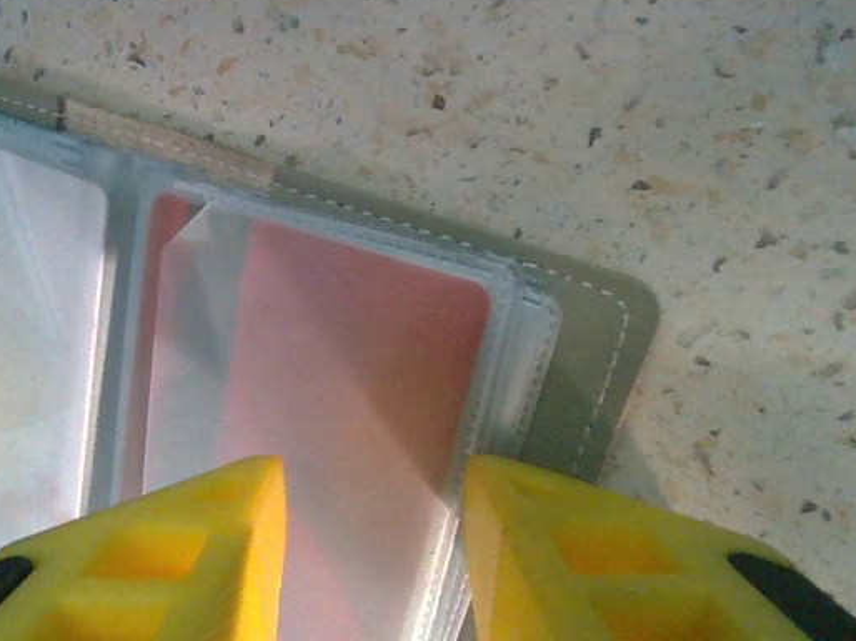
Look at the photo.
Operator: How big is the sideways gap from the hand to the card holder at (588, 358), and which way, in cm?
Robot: For the card holder at (588, 358): 3.0 centimetres right.
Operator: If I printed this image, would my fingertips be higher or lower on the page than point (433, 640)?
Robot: The fingertips are higher in the image.
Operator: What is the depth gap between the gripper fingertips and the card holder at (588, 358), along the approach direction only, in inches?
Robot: 0.3 inches.
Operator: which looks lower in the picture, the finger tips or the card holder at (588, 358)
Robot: In the picture, the finger tips appear lower than the card holder at (588, 358).
